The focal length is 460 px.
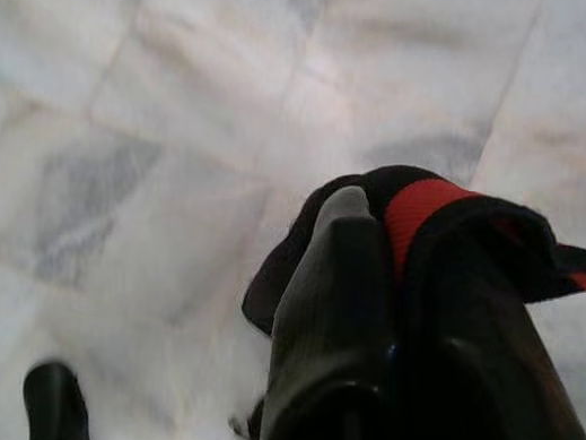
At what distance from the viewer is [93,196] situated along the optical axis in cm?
69.2

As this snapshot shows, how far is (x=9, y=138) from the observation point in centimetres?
70.5

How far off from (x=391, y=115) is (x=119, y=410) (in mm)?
582

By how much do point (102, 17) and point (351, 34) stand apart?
40.5 centimetres

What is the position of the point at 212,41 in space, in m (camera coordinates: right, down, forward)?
(-0.128, -0.286, 0.723)

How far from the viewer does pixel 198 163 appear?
2.280 feet

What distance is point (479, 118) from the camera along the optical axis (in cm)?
70.5

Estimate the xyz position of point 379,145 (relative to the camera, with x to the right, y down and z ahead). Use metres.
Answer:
(0.134, -0.115, 0.697)

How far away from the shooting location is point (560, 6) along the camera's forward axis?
73.9 cm

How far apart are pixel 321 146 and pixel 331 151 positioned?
0.056 feet

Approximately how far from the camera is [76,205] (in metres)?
0.690

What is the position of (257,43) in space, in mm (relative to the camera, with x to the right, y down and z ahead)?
(-56, -283, 722)

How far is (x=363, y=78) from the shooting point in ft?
2.334

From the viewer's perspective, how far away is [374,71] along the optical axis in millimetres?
713

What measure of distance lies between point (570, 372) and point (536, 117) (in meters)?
0.387

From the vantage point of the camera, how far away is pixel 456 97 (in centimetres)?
70.9

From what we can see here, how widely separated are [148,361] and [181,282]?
11.8 centimetres

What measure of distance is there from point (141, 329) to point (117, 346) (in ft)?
0.130
